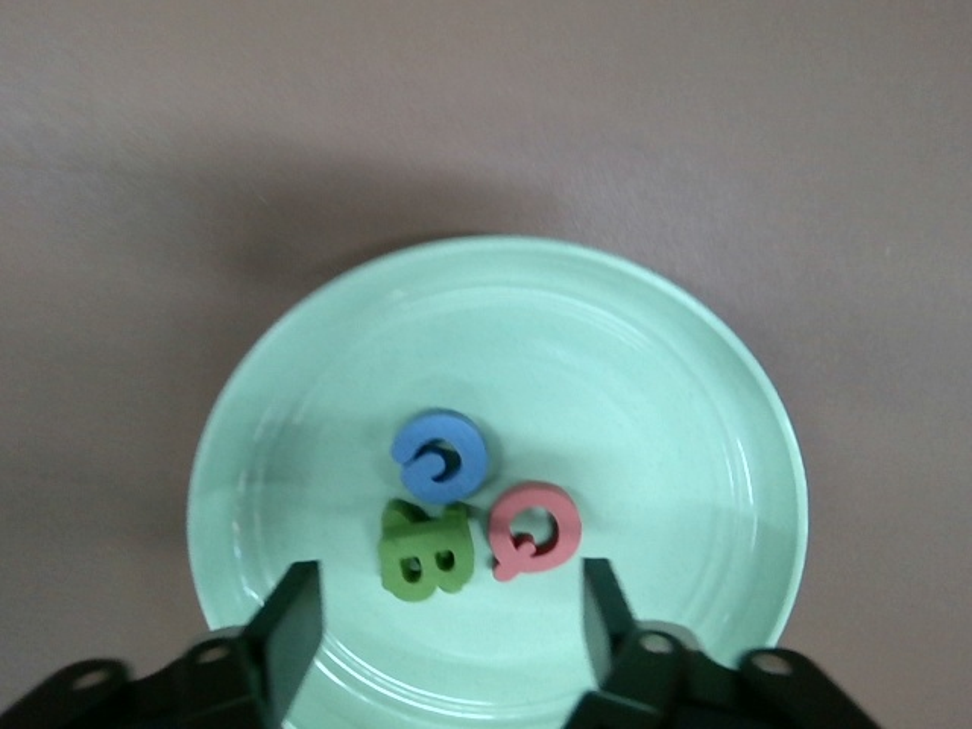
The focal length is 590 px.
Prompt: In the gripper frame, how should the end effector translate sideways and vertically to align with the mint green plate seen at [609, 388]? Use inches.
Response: Move the gripper 2.0 inches to the right and 1.9 inches up.

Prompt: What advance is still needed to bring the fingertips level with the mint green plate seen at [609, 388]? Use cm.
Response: Still 3.5 centimetres.

